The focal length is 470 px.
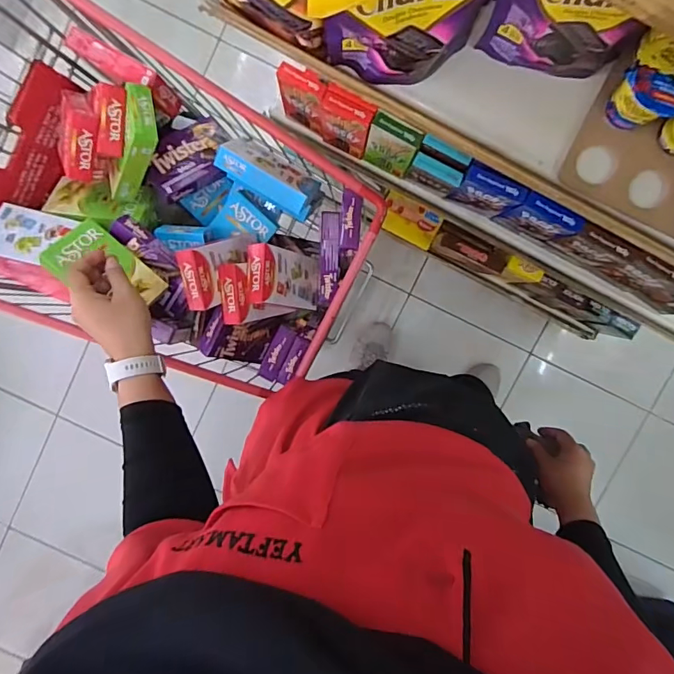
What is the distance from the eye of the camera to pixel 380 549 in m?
0.27

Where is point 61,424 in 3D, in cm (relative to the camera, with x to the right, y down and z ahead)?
(-82.7, 26.2, 139.8)

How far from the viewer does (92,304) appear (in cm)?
50.2

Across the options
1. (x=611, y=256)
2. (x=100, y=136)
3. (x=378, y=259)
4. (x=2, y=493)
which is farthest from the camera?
(x=2, y=493)

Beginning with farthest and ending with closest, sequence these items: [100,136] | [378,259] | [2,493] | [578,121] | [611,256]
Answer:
[2,493] > [378,259] > [611,256] > [100,136] > [578,121]

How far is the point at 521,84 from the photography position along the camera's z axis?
1.601 feet

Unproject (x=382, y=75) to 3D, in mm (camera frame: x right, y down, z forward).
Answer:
(46, -268, 478)

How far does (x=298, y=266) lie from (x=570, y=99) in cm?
41.1

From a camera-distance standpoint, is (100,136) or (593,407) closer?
(100,136)

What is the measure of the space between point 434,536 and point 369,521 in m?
0.04

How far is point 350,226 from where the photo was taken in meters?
0.66

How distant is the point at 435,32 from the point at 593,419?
1227mm

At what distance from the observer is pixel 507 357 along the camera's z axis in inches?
53.37

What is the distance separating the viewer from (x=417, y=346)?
53.92 inches

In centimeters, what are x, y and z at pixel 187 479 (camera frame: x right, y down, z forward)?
(-16.2, 15.5, 50.7)

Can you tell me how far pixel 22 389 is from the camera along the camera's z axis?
1.37 metres

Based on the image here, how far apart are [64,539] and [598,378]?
5.480 feet

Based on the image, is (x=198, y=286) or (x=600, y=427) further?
(x=600, y=427)

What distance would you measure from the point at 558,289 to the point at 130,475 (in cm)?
93.7

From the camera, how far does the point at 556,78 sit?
478mm

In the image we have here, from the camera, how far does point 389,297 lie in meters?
1.34

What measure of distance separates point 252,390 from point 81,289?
24.5 cm

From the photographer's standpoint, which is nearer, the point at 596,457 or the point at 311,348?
the point at 311,348
